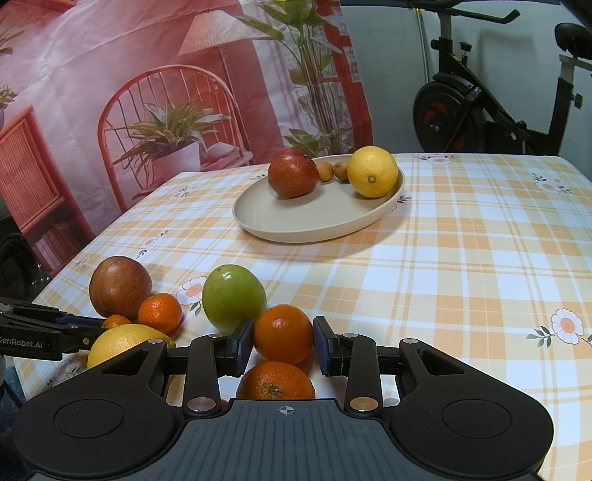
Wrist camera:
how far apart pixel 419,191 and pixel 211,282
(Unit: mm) 252 mm
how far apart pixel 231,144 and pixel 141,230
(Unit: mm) 453 mm
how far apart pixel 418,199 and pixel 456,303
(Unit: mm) 153 mm
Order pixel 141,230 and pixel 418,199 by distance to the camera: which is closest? pixel 418,199
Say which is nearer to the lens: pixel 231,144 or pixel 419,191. pixel 419,191
